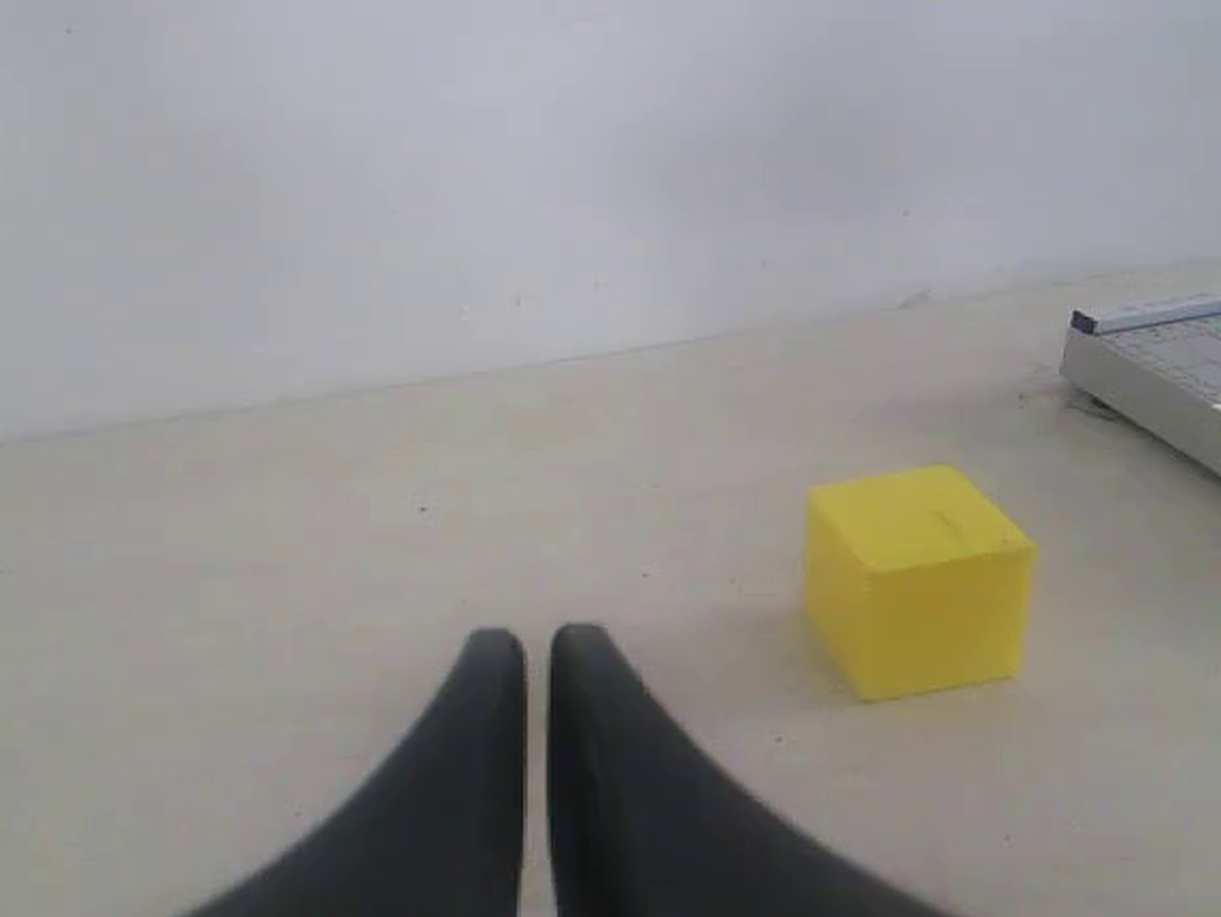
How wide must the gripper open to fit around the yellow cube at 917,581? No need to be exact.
The physical width of the yellow cube at 917,581 comes out to 9 cm.
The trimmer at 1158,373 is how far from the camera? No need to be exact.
The trimmer at 1158,373 lies at roughly 52 cm from the camera.
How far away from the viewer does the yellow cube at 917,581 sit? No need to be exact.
The range from the camera to the yellow cube at 917,581 is 37 cm.
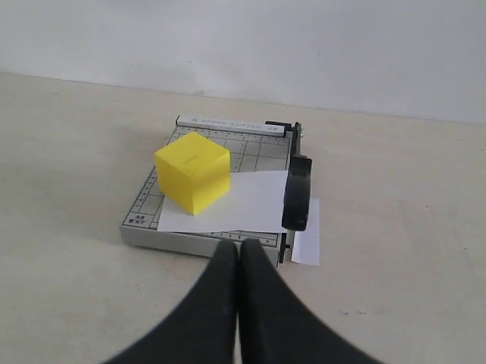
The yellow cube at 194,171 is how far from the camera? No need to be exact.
The yellow cube at 194,171 lies at roughly 39 cm from the camera.
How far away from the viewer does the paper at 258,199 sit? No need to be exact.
The range from the camera to the paper at 258,199 is 45 cm.
